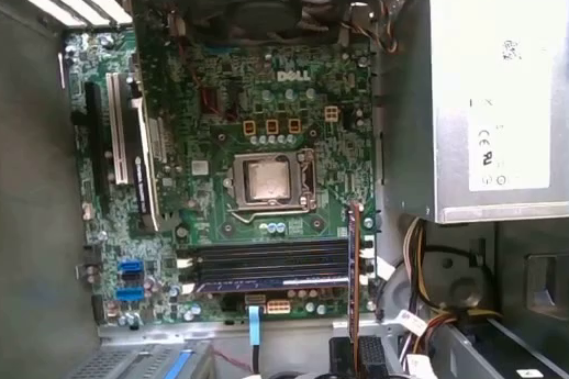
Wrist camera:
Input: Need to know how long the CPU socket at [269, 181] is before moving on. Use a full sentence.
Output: Judging from the image, the CPU socket at [269, 181] is about 0.074 m long.
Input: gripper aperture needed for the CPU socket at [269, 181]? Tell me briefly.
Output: The CPU socket at [269, 181] measures 0.047 m across.
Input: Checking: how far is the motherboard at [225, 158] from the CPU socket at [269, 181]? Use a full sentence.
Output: The CPU socket at [269, 181] lies at a distance from the motherboard at [225, 158] of about 0.042 m.
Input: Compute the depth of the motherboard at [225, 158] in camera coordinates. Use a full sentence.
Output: The distance from the camera to the motherboard at [225, 158] is 0.358 m.
